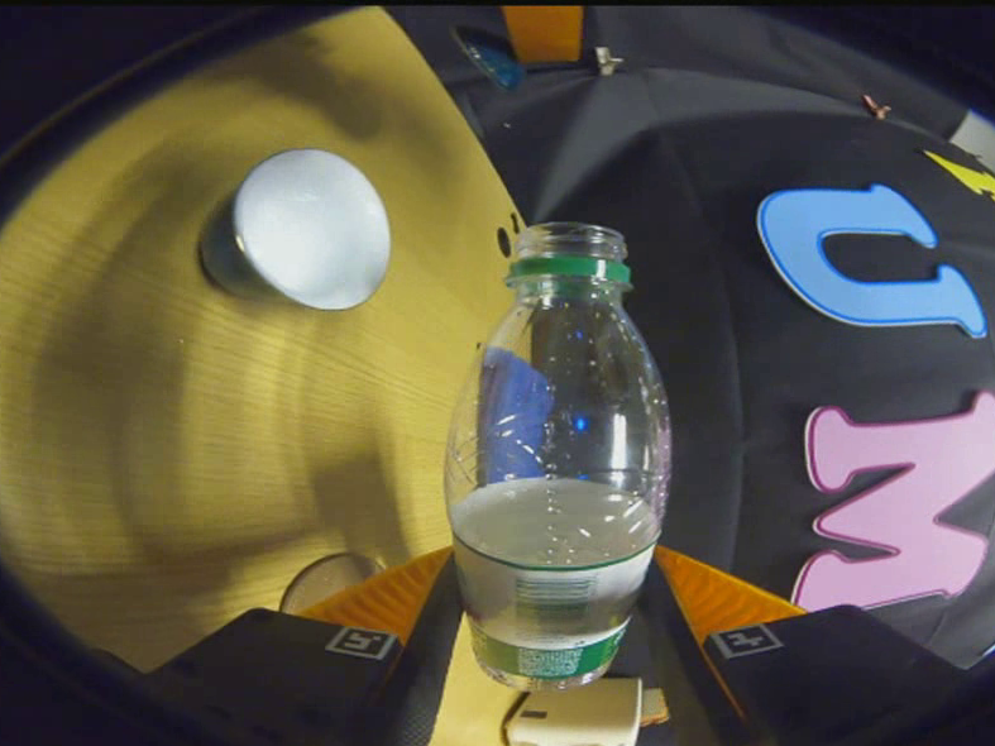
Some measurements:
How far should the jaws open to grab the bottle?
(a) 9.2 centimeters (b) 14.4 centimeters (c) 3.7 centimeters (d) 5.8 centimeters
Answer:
d
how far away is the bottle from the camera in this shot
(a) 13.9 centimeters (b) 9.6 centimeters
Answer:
b
